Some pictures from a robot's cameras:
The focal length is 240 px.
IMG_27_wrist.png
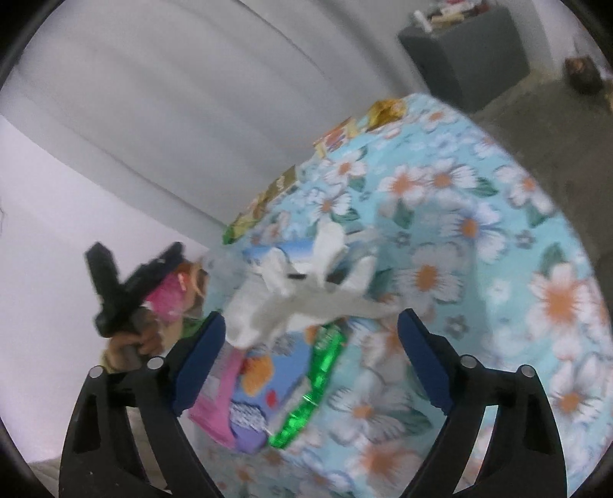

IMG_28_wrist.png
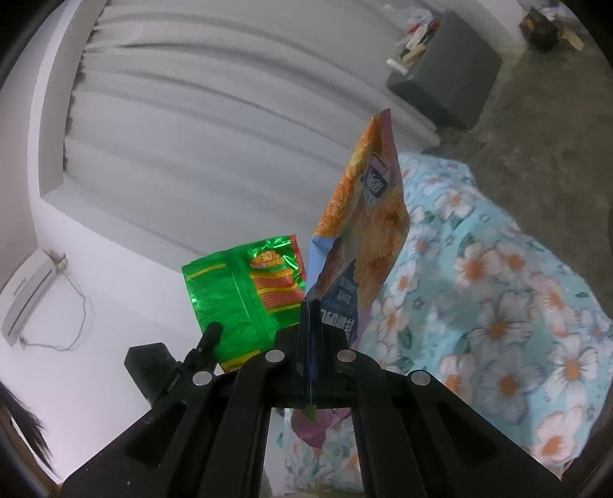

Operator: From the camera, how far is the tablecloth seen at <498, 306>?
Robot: Roughly 6.4 inches.
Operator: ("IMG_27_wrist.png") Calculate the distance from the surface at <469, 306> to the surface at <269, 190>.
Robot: Roughly 14.9 inches.
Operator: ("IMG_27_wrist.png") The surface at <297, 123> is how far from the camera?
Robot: Roughly 36.3 inches.
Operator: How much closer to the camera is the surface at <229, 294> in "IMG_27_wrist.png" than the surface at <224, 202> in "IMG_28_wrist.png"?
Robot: 36.3 inches.
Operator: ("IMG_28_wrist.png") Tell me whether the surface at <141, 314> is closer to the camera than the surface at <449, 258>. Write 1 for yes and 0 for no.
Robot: 0
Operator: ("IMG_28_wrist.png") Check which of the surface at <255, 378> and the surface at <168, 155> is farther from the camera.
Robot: The surface at <168, 155>.
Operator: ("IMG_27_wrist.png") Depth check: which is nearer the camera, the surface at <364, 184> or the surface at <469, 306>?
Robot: The surface at <469, 306>.
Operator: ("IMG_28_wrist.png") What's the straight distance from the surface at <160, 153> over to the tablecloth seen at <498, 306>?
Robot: Roughly 59.6 inches.
